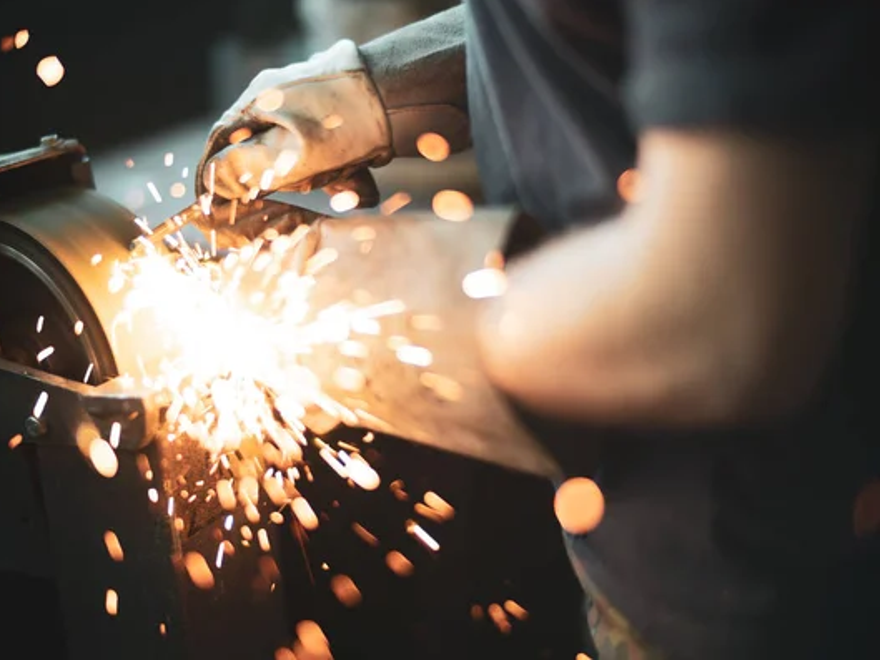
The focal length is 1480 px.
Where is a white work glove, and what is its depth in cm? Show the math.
Pixel: (300, 132)
Endpoints: (197, 177), (380, 98)
Span in pixels = √((380 - 197)² + (177 - 98)²) = 199 px
Physical span ≈ 12.9 cm
Distance = focal length · physical span / span in pixels = 1480 · 12.9 / 199 = 95.9 cm
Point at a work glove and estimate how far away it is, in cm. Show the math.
Pixel: (410, 333)
Endpoints: (343, 220), (479, 459)
Span in pixels = √((479 - 343)² + (459 - 220)²) = 275 px
Physical span ≈ 15.6 cm
Distance = focal length · physical span / span in pixels = 1480 · 15.6 / 275 = 84.0 cm
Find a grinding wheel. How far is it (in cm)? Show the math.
Pixel: (55, 280)
Endpoints: (37, 195), (77, 379)
Span in pixels = √((77 - 37)² + (379 - 195)²) = 188 px
Physical span ≈ 12.2 cm
Distance = focal length · physical span / span in pixels = 1480 · 12.2 / 188 = 96.0 cm
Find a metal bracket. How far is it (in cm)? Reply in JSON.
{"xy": [24, 403], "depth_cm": 93.4}
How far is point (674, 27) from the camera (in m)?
0.643
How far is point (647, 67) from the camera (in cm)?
66.0
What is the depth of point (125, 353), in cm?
92.8
